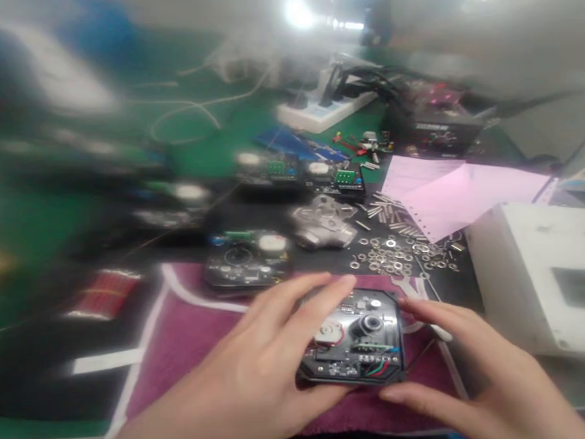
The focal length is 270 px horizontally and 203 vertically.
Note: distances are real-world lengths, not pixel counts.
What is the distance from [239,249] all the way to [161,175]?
0.549ft

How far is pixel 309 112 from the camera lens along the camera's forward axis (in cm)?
50.7

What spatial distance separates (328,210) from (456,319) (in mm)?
179

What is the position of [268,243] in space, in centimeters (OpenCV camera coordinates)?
(-2.2, 3.1, 25.3)

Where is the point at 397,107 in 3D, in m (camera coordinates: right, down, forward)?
(0.180, -0.250, 0.473)

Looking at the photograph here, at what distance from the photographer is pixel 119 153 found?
364 millimetres

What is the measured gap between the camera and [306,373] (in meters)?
0.176

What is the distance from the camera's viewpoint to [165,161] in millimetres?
374

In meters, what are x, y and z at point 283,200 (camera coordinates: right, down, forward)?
(-0.013, -0.041, 0.469)

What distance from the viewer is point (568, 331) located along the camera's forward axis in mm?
182

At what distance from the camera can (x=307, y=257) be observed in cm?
32.0

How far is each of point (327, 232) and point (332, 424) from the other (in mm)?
230

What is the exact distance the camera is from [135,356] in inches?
8.98

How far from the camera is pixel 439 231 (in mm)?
335

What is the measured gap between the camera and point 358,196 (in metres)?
0.348

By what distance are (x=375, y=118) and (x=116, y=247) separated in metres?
0.611

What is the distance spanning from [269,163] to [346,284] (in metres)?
0.231
